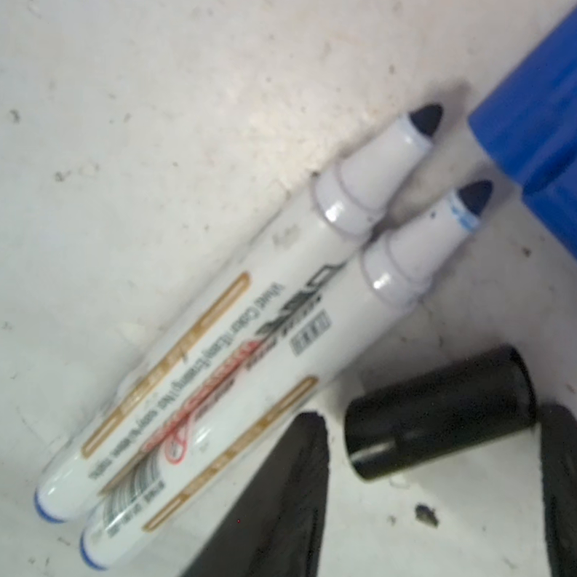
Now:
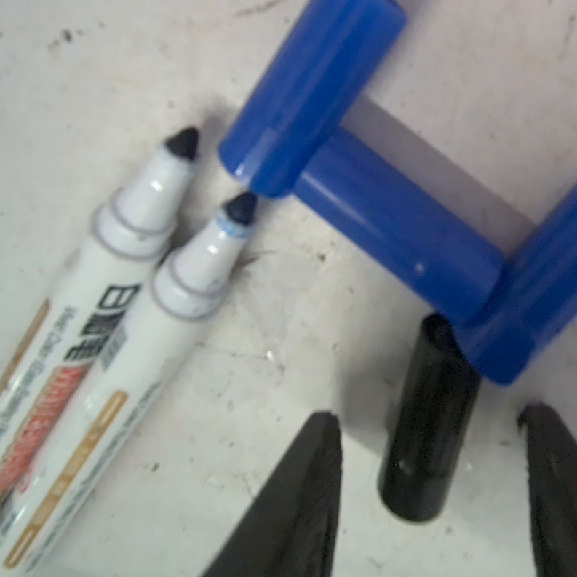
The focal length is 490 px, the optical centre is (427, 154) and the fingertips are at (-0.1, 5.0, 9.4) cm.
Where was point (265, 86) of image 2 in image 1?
[540, 57]
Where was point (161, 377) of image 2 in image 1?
[351, 365]
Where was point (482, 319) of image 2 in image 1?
out of view
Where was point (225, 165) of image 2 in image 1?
[480, 143]
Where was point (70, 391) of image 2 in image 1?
[242, 363]
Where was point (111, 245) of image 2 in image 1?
[332, 220]
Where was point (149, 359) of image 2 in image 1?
[347, 345]
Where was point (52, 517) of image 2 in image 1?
[202, 489]
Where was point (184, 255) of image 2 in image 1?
[402, 239]
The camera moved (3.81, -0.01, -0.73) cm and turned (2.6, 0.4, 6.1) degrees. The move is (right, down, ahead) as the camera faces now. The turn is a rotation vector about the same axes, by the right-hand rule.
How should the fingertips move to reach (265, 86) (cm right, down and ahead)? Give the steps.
Same point in image 1: (540, 57)
Lens distortion: small
Without the rotation = (540, 57) rotated by (-2.6, -0.4, -6.1) degrees = (526, 69)
Disparity in x = 526 - 265 = 261 px
Pixels from centre = 526 - 427 = 99 px
Depth = (focal length * move right - pixels from centre * move ahead) / disparity = (490 * 3.81 - 99 * (-0.73)) / 261 = (1866.9 - (-72.27)) / 261 = 1939.17 / 261 = 7.4 cm
Right of the camera = (x - centre x) * depth / focal length = (265 - 427) * 7.4 / 490 = -2.4 cm
Down from the camera = (y - centre y) * depth / focal length = (86 - 154) * 7.4 / 490 = -1.0 cm
Offset = (right, down, depth) - fingertips = (-2.4, -1.0, 7.4) - (-0.1, 5.0, 9.4) = (-2.3, -6.0, -2.0) cm
Between the fingers? no
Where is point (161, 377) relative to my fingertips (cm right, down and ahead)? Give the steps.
Same point in image 1: (351, 365)
Lens distortion: small
Without the rotation = (351, 365) rotated by (-2.6, -0.4, -6.1) degrees = (370, 399)
Disparity in x = 370 - 161 = 209 px
Pixels from centre = 370 - 427 = -57 px
Depth = (focal length * move right - pixels from centre * move ahead) / disparity = (490 * 3.81 - (-57) * (-0.73)) / 209 = (1866.9 - 41.61) / 209 = 1825.29 / 209 = 8.7 cm
Right of the camera: about -4.8 cm
Down from the camera: about 3.7 cm
Offset = (right, down, depth) - fingertips = (-4.8, 3.7, 8.7) - (-0.1, 5.0, 9.4) = (-4.7, -1.3, -0.7) cm
Between the fingers? maybe
